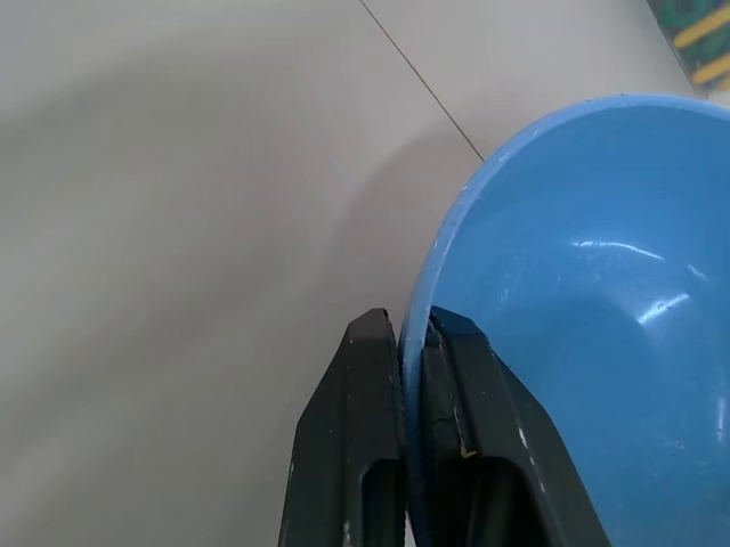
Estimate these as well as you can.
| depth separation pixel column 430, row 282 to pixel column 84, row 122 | 4.1cm. |
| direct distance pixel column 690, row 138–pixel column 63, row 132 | 15.8cm. |
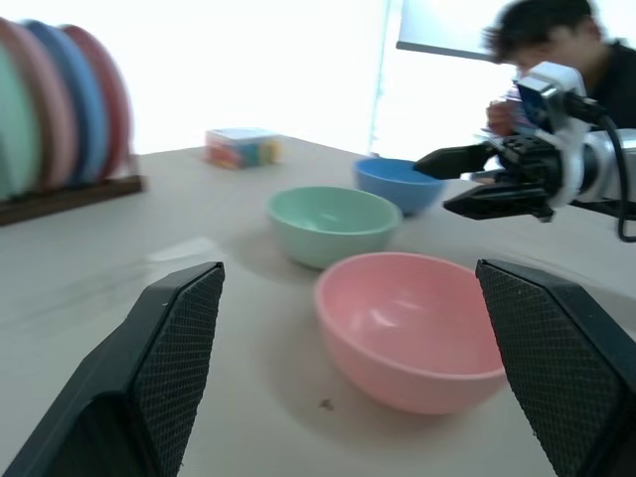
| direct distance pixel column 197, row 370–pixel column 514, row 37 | 105.1cm. |
